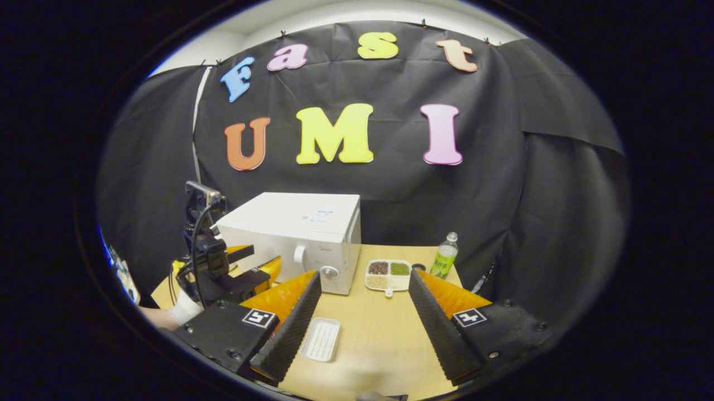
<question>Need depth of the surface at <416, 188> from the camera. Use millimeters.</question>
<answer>It's roughly 750 millimeters from the lens.</answer>
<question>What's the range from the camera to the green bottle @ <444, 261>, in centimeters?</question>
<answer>I'd estimate 45.9 centimeters.</answer>
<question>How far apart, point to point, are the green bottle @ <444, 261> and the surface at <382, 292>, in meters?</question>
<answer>Close to 0.217 meters.</answer>
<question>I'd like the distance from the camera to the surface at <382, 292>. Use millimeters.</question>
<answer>It's about 490 millimeters away.</answer>
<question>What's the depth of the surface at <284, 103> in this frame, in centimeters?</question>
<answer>Estimated at 67.7 centimeters.</answer>
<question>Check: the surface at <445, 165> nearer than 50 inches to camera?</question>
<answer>Yes.</answer>
